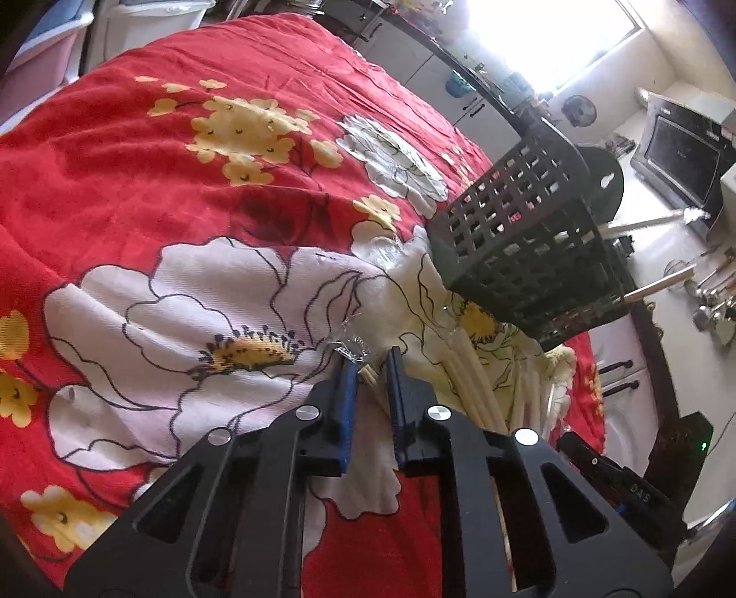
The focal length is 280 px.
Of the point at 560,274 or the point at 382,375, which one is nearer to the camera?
the point at 382,375

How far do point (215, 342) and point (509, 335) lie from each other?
185mm

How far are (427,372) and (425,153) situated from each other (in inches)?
8.98

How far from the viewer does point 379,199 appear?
17.5 cm

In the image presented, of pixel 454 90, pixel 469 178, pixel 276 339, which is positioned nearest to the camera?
pixel 276 339

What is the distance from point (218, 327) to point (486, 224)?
0.149 m

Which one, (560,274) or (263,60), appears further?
(263,60)

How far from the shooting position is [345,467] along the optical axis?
2.56 inches

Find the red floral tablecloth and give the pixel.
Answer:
[193,152]

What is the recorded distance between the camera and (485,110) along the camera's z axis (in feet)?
4.502

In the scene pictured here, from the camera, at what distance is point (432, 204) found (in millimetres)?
217

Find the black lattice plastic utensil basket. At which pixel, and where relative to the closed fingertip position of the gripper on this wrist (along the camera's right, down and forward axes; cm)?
(529,244), offset (9.0, -6.2, 0.7)

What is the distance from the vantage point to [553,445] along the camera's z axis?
0.618 feet

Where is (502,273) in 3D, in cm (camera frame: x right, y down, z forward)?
(8.2, -1.2, 15.9)

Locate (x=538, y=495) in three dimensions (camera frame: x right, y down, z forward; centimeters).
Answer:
(3.8, 4.5, 4.3)

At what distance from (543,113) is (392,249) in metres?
2.380

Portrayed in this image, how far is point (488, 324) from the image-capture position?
0.564 feet

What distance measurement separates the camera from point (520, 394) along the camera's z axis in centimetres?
17.1

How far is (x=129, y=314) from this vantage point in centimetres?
6.0
